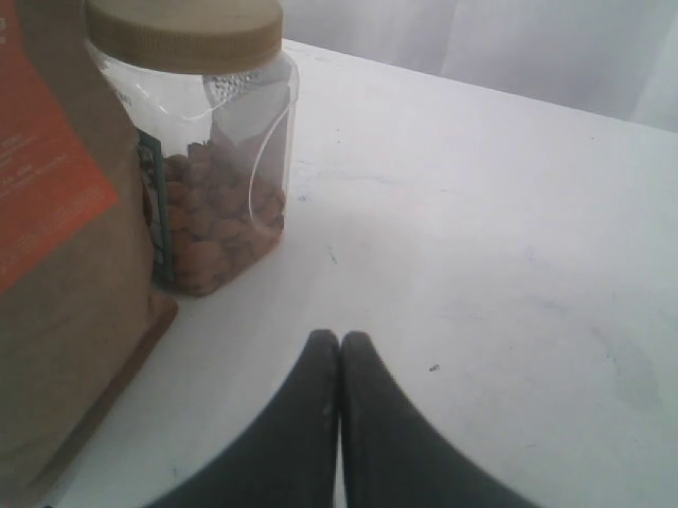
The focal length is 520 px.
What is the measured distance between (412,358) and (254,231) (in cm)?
12.4

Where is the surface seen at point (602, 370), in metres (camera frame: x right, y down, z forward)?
(0.162, 0.085, 0.323)

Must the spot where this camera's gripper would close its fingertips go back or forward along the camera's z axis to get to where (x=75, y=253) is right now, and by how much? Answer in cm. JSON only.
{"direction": "forward", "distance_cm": 9.1}

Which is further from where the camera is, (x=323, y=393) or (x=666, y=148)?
(x=666, y=148)

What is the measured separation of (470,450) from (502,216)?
21.8 cm

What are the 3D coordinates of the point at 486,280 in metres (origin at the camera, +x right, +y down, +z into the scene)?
(0.105, 0.035, 0.371)

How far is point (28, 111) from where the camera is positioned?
0.20 meters

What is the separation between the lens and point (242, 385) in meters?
0.28

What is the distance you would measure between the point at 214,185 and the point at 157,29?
0.08m

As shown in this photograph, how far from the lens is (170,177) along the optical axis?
10.29 inches

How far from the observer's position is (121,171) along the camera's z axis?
23.0 cm

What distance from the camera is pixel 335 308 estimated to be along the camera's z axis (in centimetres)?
33.0

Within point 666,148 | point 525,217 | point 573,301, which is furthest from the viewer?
point 666,148

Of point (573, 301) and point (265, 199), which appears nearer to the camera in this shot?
point (265, 199)

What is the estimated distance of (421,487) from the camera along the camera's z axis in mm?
62

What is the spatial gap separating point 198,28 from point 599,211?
377 millimetres

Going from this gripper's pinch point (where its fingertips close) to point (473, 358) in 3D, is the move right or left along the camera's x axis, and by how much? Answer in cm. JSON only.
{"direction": "right", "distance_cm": 8.2}

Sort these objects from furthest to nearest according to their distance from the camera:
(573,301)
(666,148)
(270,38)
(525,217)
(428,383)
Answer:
(666,148) > (525,217) > (573,301) > (428,383) > (270,38)

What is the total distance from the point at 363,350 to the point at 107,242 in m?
0.16

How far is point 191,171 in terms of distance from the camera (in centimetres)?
26.1

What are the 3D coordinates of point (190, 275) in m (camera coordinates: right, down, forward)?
(-0.087, 0.025, 0.307)

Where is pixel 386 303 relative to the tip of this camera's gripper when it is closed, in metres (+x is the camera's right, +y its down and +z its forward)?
(0.032, 0.014, 0.220)

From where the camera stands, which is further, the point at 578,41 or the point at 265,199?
the point at 578,41

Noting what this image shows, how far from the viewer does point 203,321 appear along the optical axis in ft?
1.01

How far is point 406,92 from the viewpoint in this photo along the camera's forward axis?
59.3 centimetres

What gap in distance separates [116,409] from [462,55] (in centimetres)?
62.0

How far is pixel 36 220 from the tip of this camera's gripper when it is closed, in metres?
0.14
